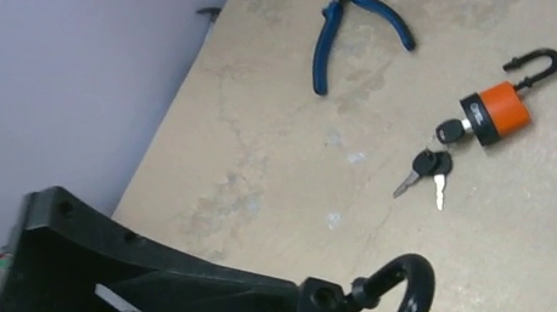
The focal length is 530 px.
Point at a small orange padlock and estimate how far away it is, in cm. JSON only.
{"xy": [495, 111], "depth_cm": 44.7}
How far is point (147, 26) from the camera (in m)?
0.742
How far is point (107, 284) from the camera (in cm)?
23.5
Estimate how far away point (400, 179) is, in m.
0.511
